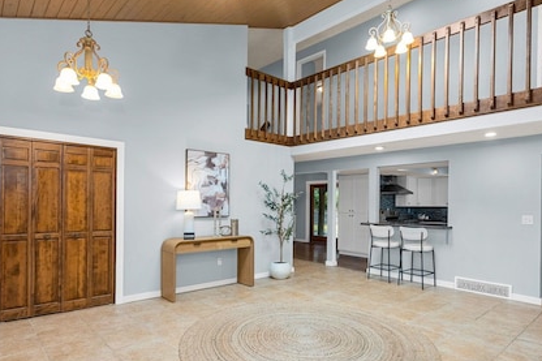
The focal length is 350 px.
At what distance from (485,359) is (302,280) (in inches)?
132

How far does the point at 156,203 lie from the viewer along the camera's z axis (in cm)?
503

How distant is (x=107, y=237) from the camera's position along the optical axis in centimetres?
461

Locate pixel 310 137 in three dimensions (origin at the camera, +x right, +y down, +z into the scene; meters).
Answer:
(0.70, -0.74, 6.35)

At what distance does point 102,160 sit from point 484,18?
5000mm

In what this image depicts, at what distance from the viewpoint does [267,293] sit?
522cm

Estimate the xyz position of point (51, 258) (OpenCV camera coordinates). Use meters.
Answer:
(-2.65, 0.95, 4.17)

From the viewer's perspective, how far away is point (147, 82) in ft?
16.6

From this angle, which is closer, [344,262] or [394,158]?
[394,158]

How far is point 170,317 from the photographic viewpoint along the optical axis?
4129 millimetres

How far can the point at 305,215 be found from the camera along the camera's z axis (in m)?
11.3

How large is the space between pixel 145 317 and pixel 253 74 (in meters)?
4.30

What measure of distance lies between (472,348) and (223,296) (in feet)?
10.3

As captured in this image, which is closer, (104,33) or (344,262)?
(104,33)

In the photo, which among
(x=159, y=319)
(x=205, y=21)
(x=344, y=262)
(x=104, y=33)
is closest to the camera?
(x=159, y=319)

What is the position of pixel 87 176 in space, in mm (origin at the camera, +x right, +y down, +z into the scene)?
(-2335, -35, 4496)

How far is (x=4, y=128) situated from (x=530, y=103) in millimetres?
5726

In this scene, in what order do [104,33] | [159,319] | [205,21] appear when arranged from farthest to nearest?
[205,21] > [104,33] > [159,319]

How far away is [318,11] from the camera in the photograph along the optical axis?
6.36 m

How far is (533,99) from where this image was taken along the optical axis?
3.85 m

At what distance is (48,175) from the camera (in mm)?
4219

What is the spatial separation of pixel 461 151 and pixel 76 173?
559cm

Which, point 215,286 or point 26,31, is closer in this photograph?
point 26,31
